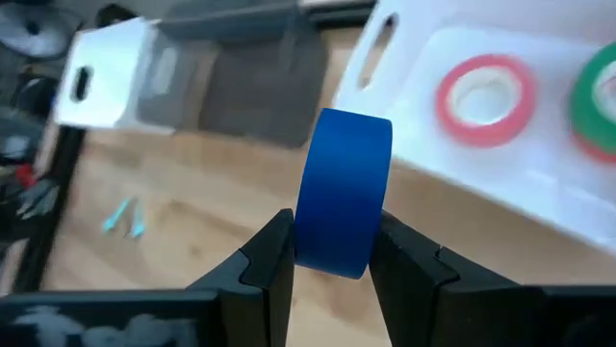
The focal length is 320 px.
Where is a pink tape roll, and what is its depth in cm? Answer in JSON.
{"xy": [495, 71], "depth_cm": 21.8}
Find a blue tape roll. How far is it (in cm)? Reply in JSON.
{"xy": [349, 154], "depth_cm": 9.4}
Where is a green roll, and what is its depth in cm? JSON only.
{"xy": [593, 105], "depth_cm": 17.4}
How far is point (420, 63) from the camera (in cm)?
27.3
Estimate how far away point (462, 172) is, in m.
0.241
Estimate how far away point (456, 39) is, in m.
0.260
